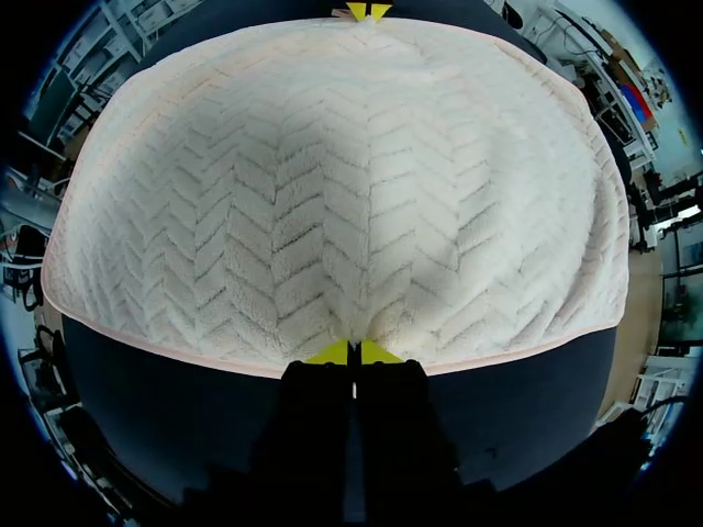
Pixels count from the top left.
The spot at (457, 324) lies at roughly 0.11 meters from the camera.
The camera is separated from the spot at (301, 204) by 0.12 meters.
Measured from the camera, the spot at (232, 175) is 0.12 meters away.
The depth at the spot at (370, 88) is 0.13 meters.
Judging by eye, the spot at (464, 379) is 0.11 meters from the camera.
